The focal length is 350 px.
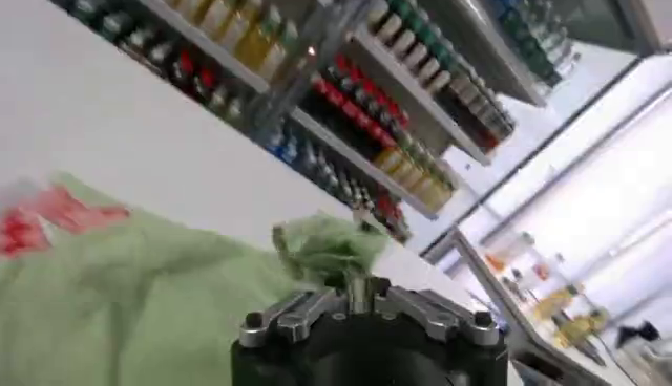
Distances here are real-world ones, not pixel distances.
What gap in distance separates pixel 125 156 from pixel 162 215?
7.6 centimetres

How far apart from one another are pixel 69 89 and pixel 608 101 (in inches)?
114.09

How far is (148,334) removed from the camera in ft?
0.735

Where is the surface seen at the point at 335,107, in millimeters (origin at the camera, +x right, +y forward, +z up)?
(-6, 1335, 346)

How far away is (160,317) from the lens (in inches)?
9.38

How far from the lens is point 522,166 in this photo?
1509 mm

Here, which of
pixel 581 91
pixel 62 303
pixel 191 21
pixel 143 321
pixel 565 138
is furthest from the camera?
pixel 565 138

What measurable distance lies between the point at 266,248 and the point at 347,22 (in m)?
0.933

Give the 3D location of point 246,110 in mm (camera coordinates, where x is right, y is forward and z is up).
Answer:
(-332, 1266, 318)

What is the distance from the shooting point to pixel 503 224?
2.689 m

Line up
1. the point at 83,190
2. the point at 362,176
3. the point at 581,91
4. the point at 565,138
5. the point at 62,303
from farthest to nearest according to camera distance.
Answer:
the point at 565,138 > the point at 581,91 > the point at 362,176 > the point at 83,190 > the point at 62,303

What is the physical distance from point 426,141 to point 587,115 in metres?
1.326

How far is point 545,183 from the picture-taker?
254.8 centimetres

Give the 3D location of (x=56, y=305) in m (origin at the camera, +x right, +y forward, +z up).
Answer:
(-0.159, 0.195, -0.061)

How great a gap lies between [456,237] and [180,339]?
1428 millimetres

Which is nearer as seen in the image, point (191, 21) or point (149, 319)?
point (149, 319)

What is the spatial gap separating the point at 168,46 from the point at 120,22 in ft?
0.502

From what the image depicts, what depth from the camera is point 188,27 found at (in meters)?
1.061

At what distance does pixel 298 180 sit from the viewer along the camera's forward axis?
1.951ft

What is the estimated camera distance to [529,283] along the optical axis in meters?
1.383

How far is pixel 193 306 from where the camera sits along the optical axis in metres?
0.261

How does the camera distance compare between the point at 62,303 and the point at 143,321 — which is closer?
the point at 62,303

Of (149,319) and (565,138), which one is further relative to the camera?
(565,138)
